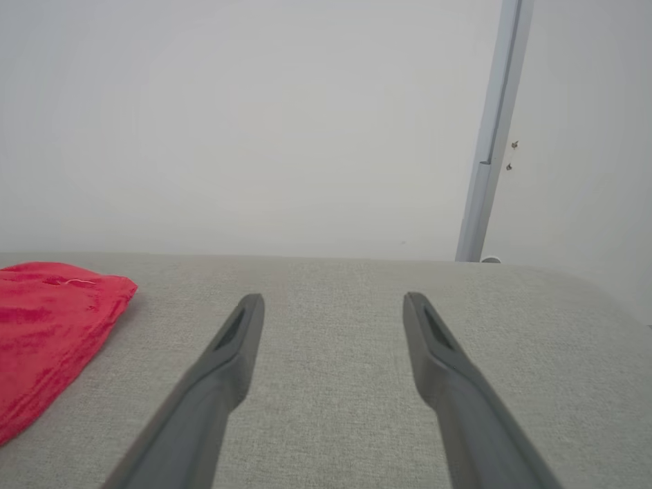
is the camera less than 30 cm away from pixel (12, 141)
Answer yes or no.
No

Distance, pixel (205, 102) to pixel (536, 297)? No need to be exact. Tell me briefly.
I get 55 cm.

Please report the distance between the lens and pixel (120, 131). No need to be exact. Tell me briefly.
About 57 cm from the camera.

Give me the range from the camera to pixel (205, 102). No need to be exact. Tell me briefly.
Roughly 55 cm from the viewpoint.

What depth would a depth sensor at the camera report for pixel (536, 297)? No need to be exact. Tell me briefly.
Looks like 39 cm.

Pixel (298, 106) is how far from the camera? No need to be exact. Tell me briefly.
Estimated at 55 cm.

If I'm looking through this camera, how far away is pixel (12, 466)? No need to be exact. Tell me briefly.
It's about 21 cm away.

